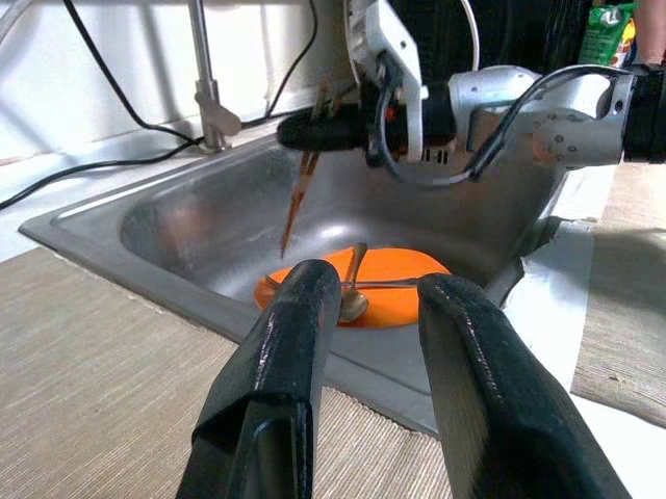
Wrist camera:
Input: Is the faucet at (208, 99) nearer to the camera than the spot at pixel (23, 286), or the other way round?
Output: the spot at pixel (23, 286)
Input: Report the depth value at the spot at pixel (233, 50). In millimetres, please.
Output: 611 mm
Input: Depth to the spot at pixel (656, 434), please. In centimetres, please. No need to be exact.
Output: 18 cm
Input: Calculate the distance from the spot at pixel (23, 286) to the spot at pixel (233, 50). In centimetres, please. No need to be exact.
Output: 46 cm
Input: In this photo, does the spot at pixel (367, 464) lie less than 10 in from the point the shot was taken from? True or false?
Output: true
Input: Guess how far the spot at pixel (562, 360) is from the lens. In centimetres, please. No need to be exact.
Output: 21 cm
